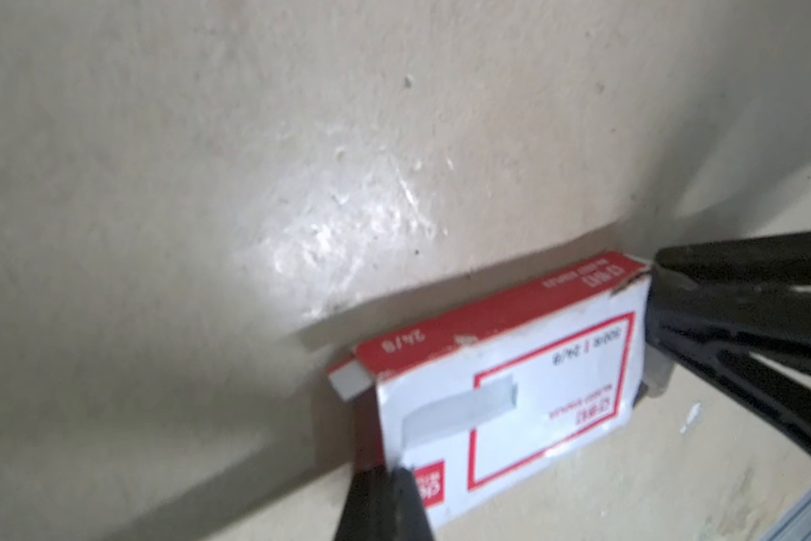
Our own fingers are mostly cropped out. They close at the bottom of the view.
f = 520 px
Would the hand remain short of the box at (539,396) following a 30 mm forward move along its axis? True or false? False.
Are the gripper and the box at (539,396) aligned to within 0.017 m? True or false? False.
